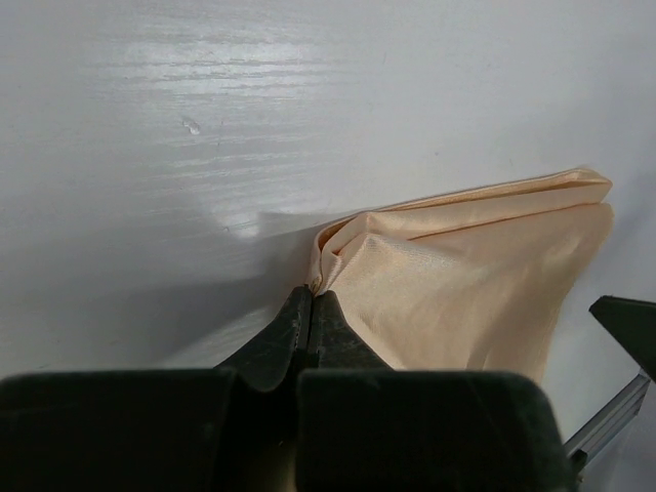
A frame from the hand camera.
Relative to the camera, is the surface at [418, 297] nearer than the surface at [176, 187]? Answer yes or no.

No.

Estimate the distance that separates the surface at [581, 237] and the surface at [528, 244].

It's about 2.7 in.

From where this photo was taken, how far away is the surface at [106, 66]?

Somewhere near 3.9 in.

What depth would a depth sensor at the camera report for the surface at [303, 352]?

The depth is 3.4 in.

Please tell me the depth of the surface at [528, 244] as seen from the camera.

It's 9.8 in away.

